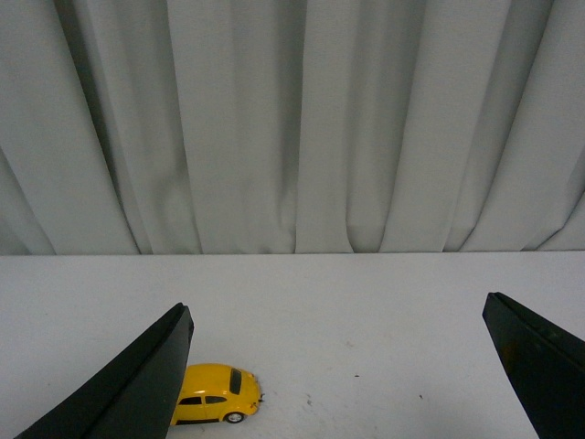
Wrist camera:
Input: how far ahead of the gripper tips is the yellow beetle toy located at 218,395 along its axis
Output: 12.7cm
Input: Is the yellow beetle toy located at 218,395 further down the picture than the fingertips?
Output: Yes
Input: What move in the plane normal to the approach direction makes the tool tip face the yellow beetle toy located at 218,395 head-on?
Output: Left by 7.5cm, then down by 22.5cm
